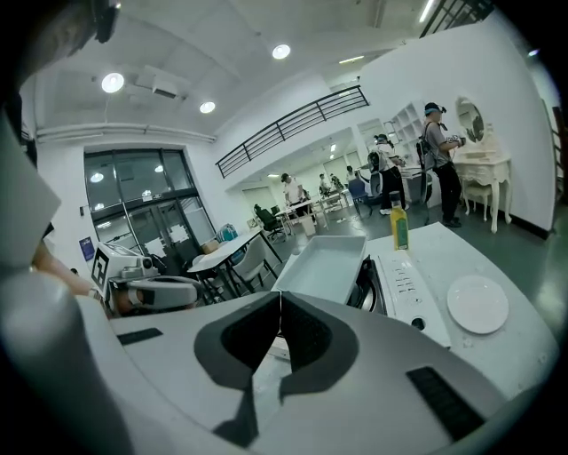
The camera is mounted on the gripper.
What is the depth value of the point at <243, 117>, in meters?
About 4.374 m

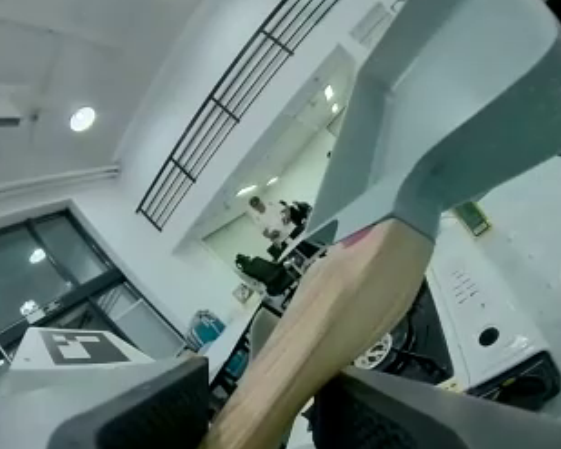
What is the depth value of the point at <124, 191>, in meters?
About 6.053 m

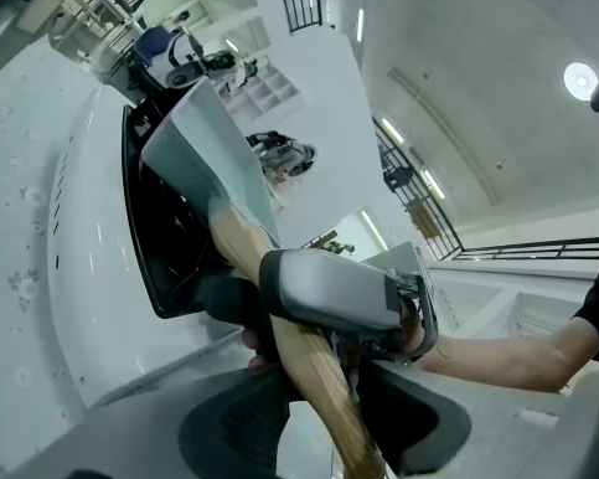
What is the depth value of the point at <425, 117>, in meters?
About 4.841 m

